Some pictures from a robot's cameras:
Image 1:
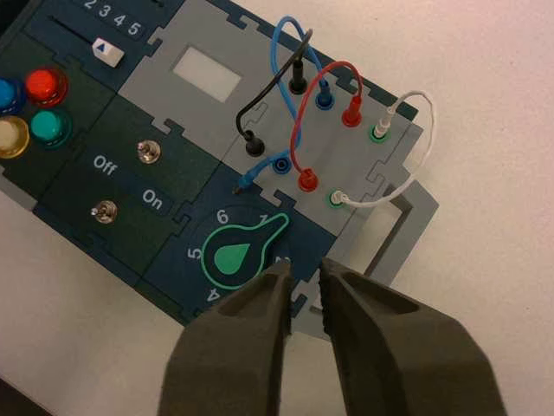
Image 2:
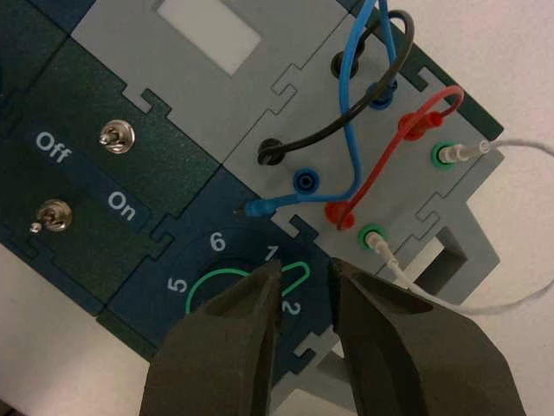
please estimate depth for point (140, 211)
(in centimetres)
19.3 centimeters.
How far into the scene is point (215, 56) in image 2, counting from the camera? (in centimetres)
18.4 centimeters.
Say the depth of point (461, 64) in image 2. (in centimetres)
26.4 centimeters.
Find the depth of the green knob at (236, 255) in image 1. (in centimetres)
23.6 centimeters.
